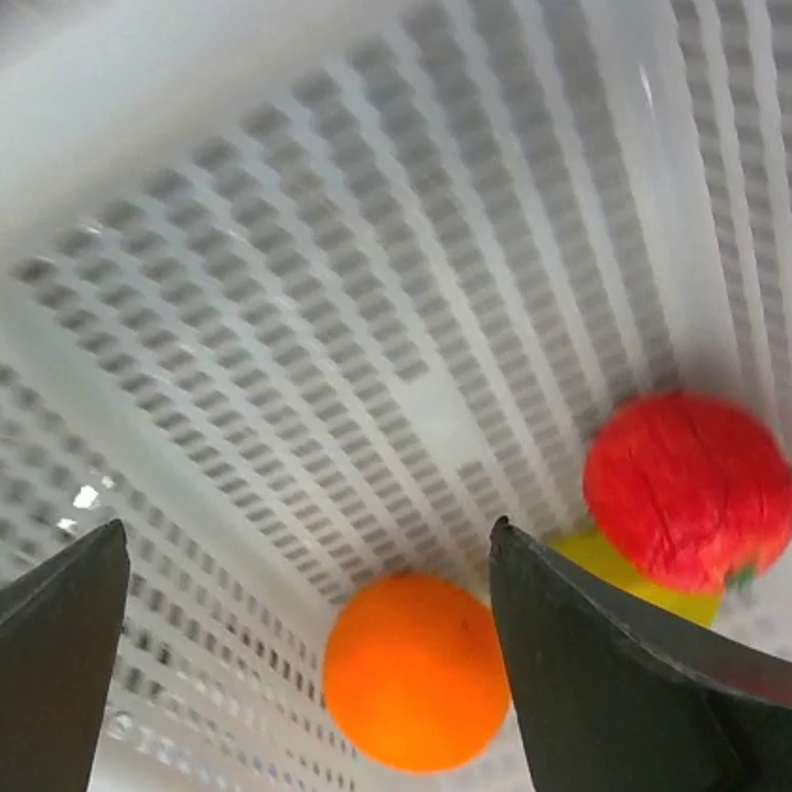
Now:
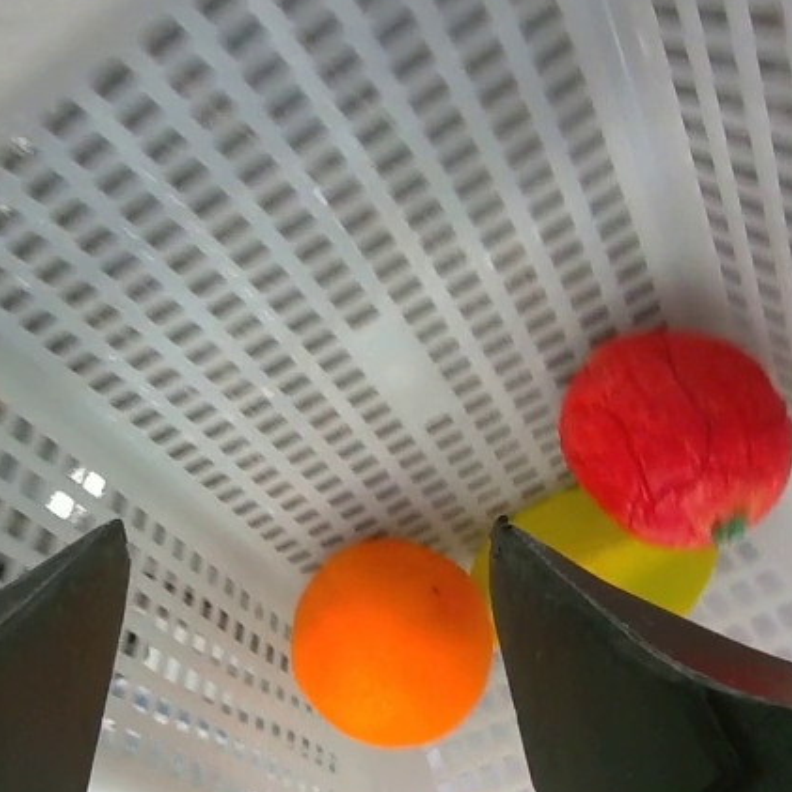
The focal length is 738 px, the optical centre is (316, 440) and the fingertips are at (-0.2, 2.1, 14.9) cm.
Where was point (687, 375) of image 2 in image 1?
[706, 435]
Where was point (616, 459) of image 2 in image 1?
[639, 509]
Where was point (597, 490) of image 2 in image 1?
[619, 536]
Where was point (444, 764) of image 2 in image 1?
[459, 790]
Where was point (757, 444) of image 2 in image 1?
[768, 502]
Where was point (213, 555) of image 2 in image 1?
[252, 585]
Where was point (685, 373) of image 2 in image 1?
[705, 433]
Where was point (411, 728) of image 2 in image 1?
[433, 755]
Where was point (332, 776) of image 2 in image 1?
out of view
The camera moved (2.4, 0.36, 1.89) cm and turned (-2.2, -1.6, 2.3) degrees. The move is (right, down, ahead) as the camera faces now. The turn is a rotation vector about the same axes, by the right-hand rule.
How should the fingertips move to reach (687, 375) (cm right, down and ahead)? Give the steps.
In image 1: (706, 435)
Lens distortion: small
With the camera's turn undone = (706, 435) rotated by (2.2, 1.6, -2.3) degrees = (732, 390)
Parallax in x = 732 - 687 = 45 px
Pixels from centre = 732 - 316 = 416 px
Depth = (focal length × move right - pixels from centre × move ahead) / parallax = (738 × 2.4 - 416 × 1.89) / 45 = (1771.2 - 786.24) / 45 = 984.96 / 45 = 21.9 cm
Right of the camera = (x - centre x) × depth / focal length = (687 - 316) × 21.9 / 738 = 11.0 cm
Down from the camera = (y - centre y) × depth / focal length = (375 - 440) × 21.9 / 738 = -1.9 cm
Offset = (right, down, depth) - fingertips = (11.0, -1.9, 21.9) - (-0.2, 2.1, 14.9) = (11.2, -4.0, 7.0) cm
Would the fingertips close on that exact spot? no
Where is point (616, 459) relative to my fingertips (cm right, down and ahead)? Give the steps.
In image 1: (639, 509)
Lens distortion: small
With the camera's turn undone = (639, 509) rotated by (2.2, 1.6, -2.3) degrees = (665, 468)
Parallax in x = 665 - 616 = 49 px
Pixels from centre = 665 - 316 = 349 px
Depth = (focal length × move right - pixels from centre × move ahead) / parallax = (738 × 2.4 - 349 × 1.89) / 49 = (1771.2 - 659.61) / 49 = 1111.59 / 49 = 22.7 cm
Right of the camera = (x - centre x) × depth / focal length = (616 - 316) × 22.7 / 738 = 9.2 cm
Down from the camera = (y - centre y) × depth / focal length = (459 - 440) × 22.7 / 738 = 0.6 cm
Offset = (right, down, depth) - fingertips = (9.2, 0.6, 22.7) - (-0.2, 2.1, 14.9) = (9.4, -1.5, 7.8) cm
Would the fingertips close on that exact spot? no
